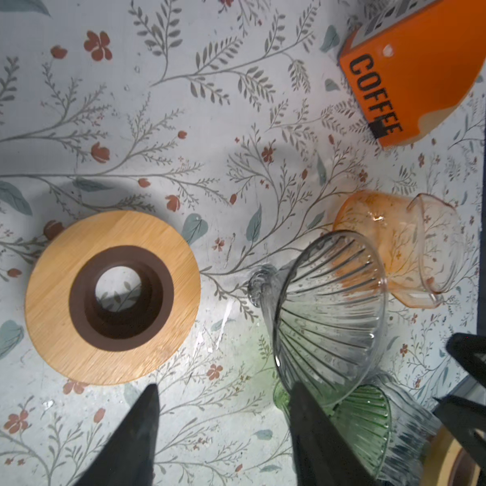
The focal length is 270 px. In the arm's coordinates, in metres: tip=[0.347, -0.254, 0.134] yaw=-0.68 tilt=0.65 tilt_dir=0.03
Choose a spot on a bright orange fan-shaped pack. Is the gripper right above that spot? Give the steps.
Bright orange fan-shaped pack: at (425, 75)
Spot straight below the gripper: (146, 320)
Offset right in the picture: about 0.233 m
Offset up in the picture: about 0.179 m
Picture right, in the arm's axes = (cos(yaw), sin(yaw)) = (cos(-0.68), sin(-0.68)) = (0.778, -0.629)
Picture up, in the arm's axes = (-sin(yaw), cos(yaw)) = (0.629, 0.778)
Move = offset right * picture right + offset up * picture up = 0.233 * (0.778, -0.629) + 0.179 * (0.629, 0.778) = (0.294, -0.007) m
New position = tip + move = (0.347, -0.254) + (0.294, -0.007) = (0.641, -0.261) m
Length of the move = sqrt(0.294^2 + (-0.007)^2) = 0.294 m
Lined up (within 0.02 m)? 0.294 >= 0.02, so no
